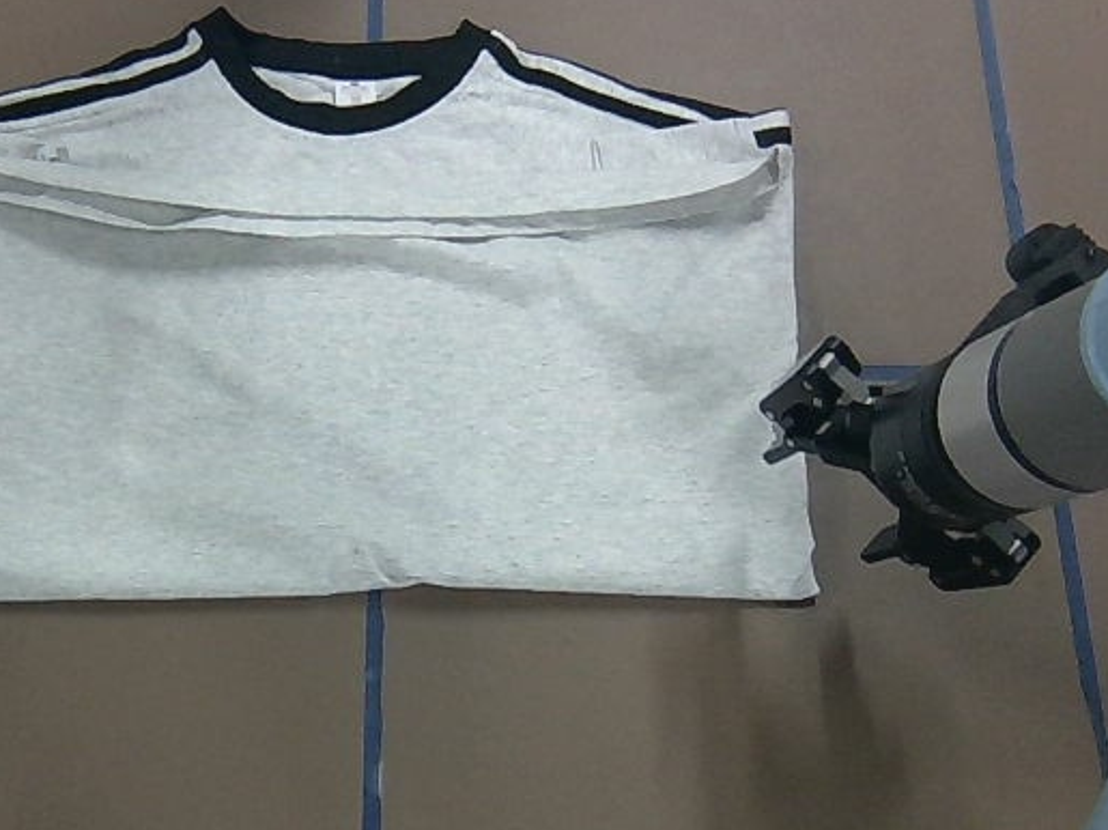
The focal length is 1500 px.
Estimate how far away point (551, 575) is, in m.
0.840
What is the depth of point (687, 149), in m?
0.944
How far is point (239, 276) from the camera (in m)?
0.918
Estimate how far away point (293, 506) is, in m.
0.849
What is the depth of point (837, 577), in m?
0.855
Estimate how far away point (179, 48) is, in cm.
97.6
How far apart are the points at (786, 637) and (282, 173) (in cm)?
41.4
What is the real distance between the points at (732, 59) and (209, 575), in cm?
48.8
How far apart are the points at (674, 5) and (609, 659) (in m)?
0.453
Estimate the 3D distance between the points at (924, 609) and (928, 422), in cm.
24.0
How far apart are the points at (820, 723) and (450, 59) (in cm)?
48.2
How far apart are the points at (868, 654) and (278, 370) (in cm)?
37.5
